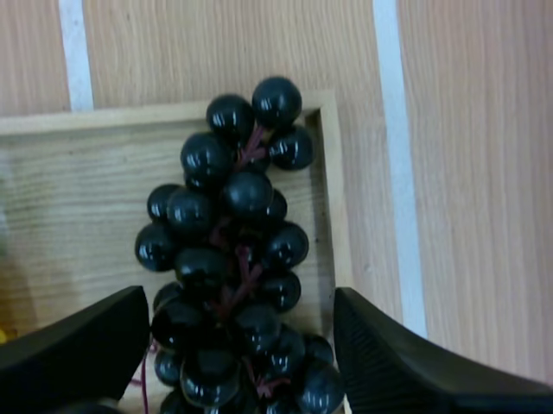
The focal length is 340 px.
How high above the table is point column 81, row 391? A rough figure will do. It's 4 inches up.
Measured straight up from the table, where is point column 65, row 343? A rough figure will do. It's 4 inches up.
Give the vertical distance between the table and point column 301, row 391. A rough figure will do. It's 2 inches up.
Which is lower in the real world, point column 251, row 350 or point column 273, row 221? Point column 273, row 221 is lower.
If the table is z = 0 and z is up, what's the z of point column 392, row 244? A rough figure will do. It's 0 inches up.
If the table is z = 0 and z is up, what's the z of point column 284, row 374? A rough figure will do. Its height is 2 inches.
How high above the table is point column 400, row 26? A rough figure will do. Its height is 0 inches.
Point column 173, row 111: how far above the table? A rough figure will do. Its height is 1 inch.
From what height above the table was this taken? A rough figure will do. It's 7 inches up.
